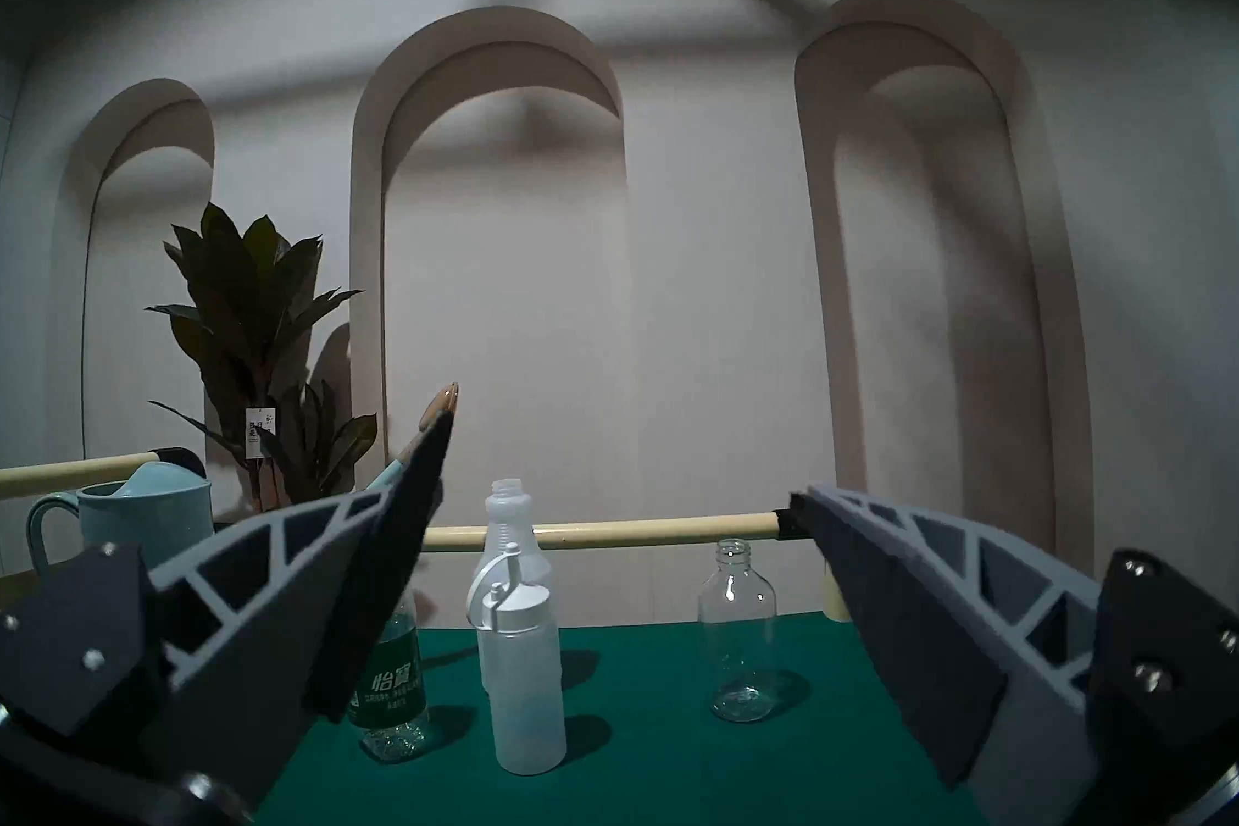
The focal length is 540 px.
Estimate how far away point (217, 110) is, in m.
1.529
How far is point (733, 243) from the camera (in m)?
1.446
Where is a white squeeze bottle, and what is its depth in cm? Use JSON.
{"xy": [510, 613], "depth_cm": 34.6}
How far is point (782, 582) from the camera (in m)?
1.365
